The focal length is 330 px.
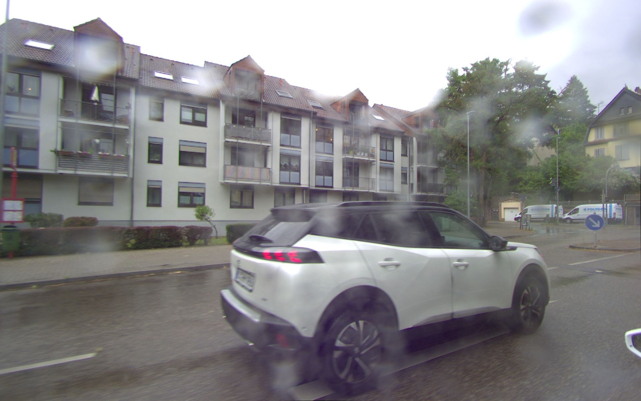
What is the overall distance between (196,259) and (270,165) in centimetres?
1464

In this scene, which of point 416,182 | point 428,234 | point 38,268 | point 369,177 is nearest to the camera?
point 428,234

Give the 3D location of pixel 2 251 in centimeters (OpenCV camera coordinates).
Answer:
(-1019, 147, 1047)

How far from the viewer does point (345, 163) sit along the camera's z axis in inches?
1172

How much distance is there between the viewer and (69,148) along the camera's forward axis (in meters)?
19.1

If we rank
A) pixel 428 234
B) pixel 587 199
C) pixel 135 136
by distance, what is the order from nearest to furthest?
pixel 428 234 < pixel 135 136 < pixel 587 199

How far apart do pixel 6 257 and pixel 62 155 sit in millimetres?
9744

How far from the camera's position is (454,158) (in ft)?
99.0

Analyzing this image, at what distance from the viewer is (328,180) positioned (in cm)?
2771

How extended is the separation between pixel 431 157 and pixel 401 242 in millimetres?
29831

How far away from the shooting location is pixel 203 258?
9967mm

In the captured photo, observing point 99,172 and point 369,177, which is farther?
point 369,177

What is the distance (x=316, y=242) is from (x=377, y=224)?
24.4 inches

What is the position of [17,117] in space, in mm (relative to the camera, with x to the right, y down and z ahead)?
(-16006, -4322, 17227)

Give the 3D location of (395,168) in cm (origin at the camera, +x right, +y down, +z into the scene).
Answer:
(686, -313, 3117)

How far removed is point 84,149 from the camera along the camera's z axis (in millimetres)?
18302

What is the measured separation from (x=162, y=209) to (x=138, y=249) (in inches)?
409

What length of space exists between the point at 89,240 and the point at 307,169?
15.8 metres

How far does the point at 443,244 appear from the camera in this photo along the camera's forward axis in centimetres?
328

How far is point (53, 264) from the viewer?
8.92 metres

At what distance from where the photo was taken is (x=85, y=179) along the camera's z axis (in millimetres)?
19452

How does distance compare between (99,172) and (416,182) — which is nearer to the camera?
(99,172)
